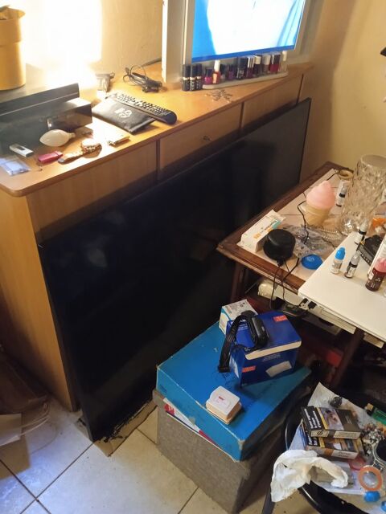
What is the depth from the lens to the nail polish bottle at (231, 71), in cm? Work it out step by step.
Edges: (232, 64), (229, 80)
True size across the line of sight: about 6.1 cm
Size in pixels = sqrt((232 - 229)^2 + (80 - 64)^2) = 16 px
Focal length: about 420 px
Distance = focal length * true size / size in pixels = 420 * 6.1 / 16 = 160.1 cm
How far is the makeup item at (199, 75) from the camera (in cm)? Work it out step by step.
Edges: (199, 63), (199, 90)
True size across the line of sight: about 8.5 cm
Size in pixels = 90 - 63 = 27 px
Distance = focal length * true size / size in pixels = 420 * 8.5 / 27 = 132.2 cm
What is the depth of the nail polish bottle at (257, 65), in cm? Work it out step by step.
Edges: (258, 55), (256, 77)
True size across the line of sight: about 7.4 cm
Size in pixels = sqrt((258 - 256)^2 + (77 - 55)^2) = 22 px
Distance = focal length * true size / size in pixels = 420 * 7.4 / 22 = 141.3 cm
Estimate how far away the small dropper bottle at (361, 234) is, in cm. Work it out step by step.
Edges: (366, 220), (357, 246)
True size across the line of sight: about 8.4 cm
Size in pixels = sqrt((366 - 357)^2 + (246 - 220)^2) = 28 px
Distance = focal length * true size / size in pixels = 420 * 8.4 / 28 = 126.0 cm
